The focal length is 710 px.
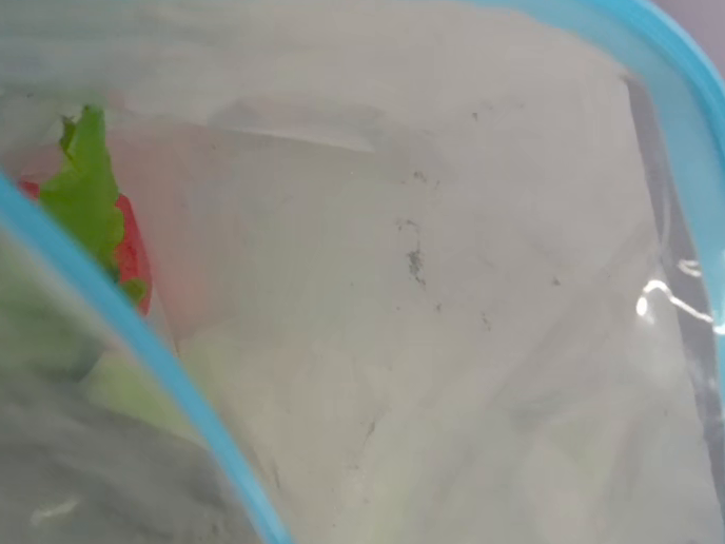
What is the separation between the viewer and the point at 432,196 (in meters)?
0.499

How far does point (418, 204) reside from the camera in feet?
1.611

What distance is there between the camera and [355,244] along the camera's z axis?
0.449m

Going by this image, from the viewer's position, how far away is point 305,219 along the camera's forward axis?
0.427 metres

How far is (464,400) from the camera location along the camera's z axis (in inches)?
18.89

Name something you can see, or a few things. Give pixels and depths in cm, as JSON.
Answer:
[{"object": "zip-top bag", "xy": [417, 264], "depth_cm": 47.8}]

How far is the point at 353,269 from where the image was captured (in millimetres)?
443

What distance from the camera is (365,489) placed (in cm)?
41.9

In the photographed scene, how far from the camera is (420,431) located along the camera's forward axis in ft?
1.482
